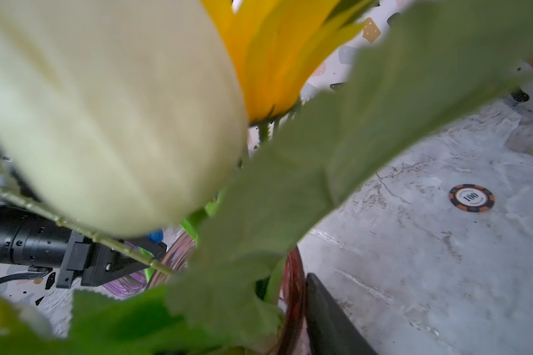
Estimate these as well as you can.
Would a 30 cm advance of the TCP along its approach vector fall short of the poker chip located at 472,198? No
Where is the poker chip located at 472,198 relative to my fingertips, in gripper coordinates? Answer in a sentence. The TCP reaches the poker chip located at 472,198 after a tool-frame translation of 11.0 in right, 2.7 in down and 6.3 in forward.
